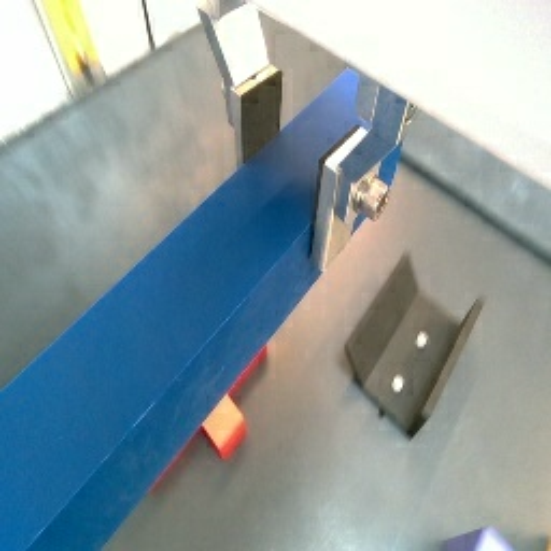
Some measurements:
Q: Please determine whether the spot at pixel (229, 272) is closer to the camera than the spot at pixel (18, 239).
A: Yes
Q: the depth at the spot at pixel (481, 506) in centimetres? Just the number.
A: 29.8
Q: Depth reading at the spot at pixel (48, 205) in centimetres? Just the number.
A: 31.0
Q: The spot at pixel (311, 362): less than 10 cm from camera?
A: No
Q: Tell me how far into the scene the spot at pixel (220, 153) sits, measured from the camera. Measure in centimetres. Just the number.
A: 39.8
